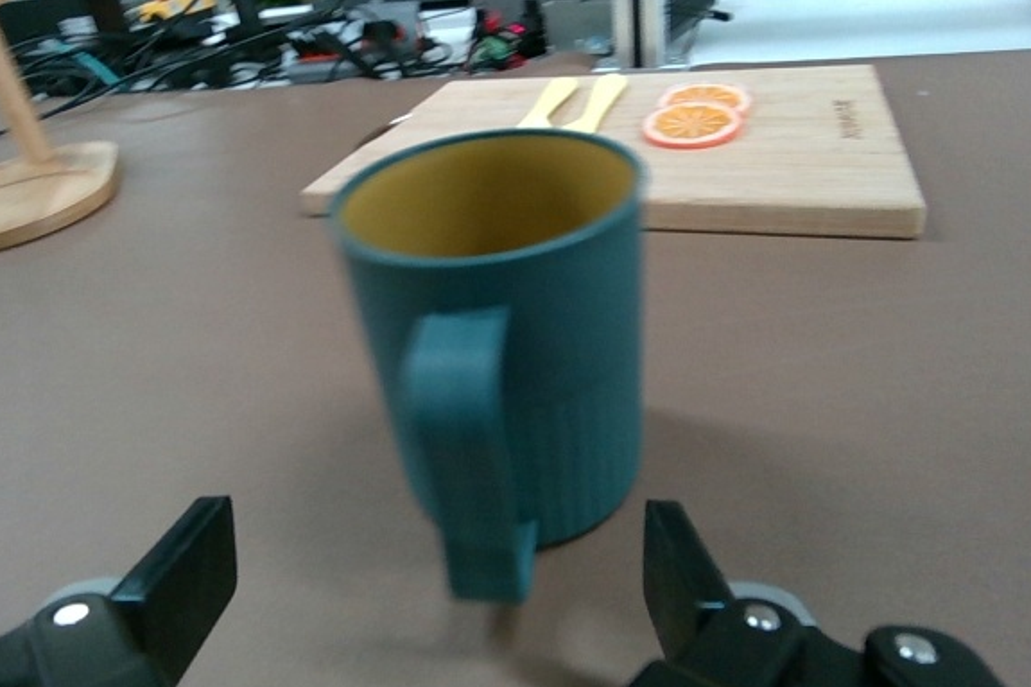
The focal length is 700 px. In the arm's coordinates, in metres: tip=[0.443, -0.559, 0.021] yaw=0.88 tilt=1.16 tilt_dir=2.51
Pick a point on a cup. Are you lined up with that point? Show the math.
Cup: pixel (497, 339)
Going straight down, the gripper lands at: (438, 539)
Offset right in the picture ≈ 0.021 m
Offset up in the picture ≈ 0.009 m
Picture right, in the arm's axes = (cos(yaw), sin(yaw)) = (cos(0.88), sin(0.88)) = (0.637, 0.771)
Picture up, in the arm's axes = (-sin(yaw), cos(yaw)) = (-0.771, 0.637)
Move = offset right · picture right + offset up · picture up = 0.021 · (0.637, 0.771) + 0.009 · (-0.771, 0.637) = (0.006, 0.022) m
New position = tip + move = (0.443, -0.559) + (0.006, 0.022) = (0.449, -0.537) m
Distance to move = √(0.006² + 0.022²) = 0.023 m
Lined up (within 0.02 m)? 0.023 ≥ 0.02, so no
